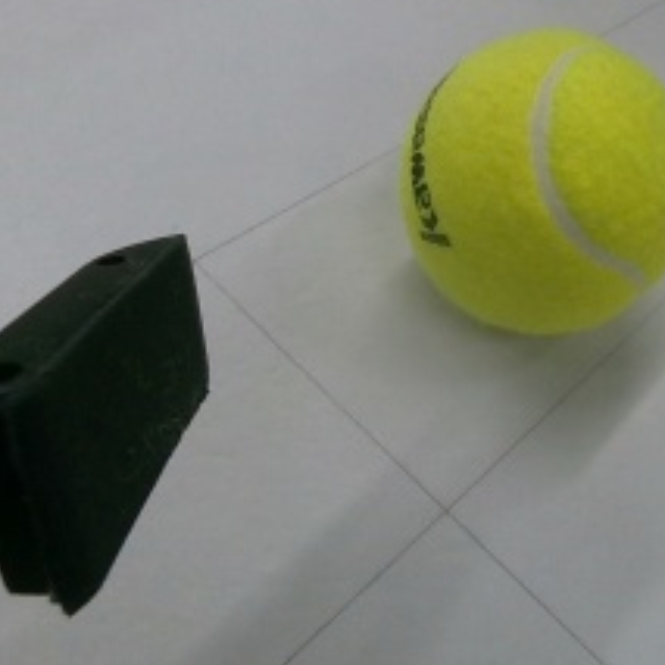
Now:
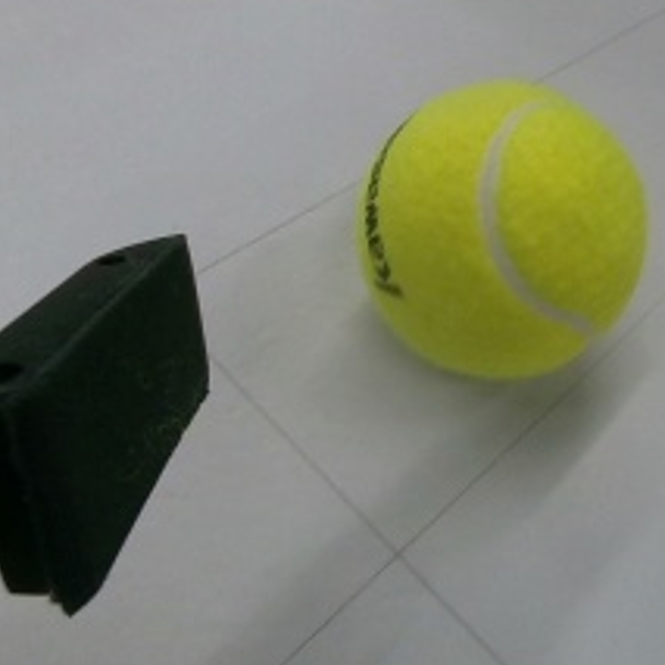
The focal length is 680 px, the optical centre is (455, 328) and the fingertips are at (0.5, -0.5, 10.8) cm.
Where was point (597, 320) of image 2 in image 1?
[648, 268]
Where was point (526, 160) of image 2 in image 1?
[577, 101]
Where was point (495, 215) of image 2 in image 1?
[547, 156]
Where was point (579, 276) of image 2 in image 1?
[632, 219]
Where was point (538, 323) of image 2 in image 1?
[591, 269]
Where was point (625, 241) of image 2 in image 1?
out of view
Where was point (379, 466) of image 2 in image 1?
[425, 424]
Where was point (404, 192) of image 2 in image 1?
[453, 137]
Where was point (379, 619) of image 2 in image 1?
[430, 574]
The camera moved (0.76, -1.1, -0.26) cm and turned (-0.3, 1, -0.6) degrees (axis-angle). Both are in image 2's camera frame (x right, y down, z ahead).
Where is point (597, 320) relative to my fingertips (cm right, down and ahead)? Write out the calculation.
Same point in image 1: (648, 268)
Lens distortion: small
Without the rotation = (648, 268) rotated by (0.3, -1, 0.6) degrees = (636, 267)
Parallax in y = 267 − 320 = -53 px
Pixels from centre = 267 − 328 = -61 px
Depth = (focal length × move down − pixels from centre × move ahead) ÷ parallax = (680 × (-1.1) − (-61) × (-0.26)) ÷ (-53) = (-748 − 15.86) ÷ (-53) = -763.86 ÷ (-53) = 14.4 cm
Right of the camera = (x − centre x) × depth ÷ focal length = (597 − 455) × 14.4 ÷ 680 = 3.0 cm
Down from the camera = (y − centre y) × depth ÷ focal length = (320 − 328) × 14.4 ÷ 680 = -0.2 cm
From the fingertips = (right, down, depth) − fingertips = (3.0, -0.2, 14.4) − (0.5, -0.5, 10.8) = (2.5, 0.3, 3.6) cm
Would closing now pinch that exact spot? no
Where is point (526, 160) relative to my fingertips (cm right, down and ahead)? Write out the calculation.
Same point in image 1: (577, 101)
Lens distortion: small
Without the rotation = (577, 101) rotated by (0.3, -1, 0.6) degrees = (567, 99)
Parallax in y = 99 − 160 = -61 px
Pixels from centre = 99 − 328 = -229 px
Depth = (focal length × move down − pixels from centre × move ahead) ÷ parallax = (680 × (-1.1) − (-229) × (-0.26)) ÷ (-61) = (-748 − 59.54) ÷ (-61) = -807.54 ÷ (-61) = 13.2 cm
Right of the camera = (x − centre x) × depth ÷ focal length = (526 − 455) × 13.2 ÷ 680 = 1.4 cm
Down from the camera = (y − centre y) × depth ÷ focal length = (160 − 328) × 13.2 ÷ 680 = -3.3 cm
From the fingertips = (right, down, depth) − fingertips = (1.4, -3.3, 13.2) − (0.5, -0.5, 10.8) = (0.9, -2.8, 2.4) cm
Would closing now pinch that exact spot? no
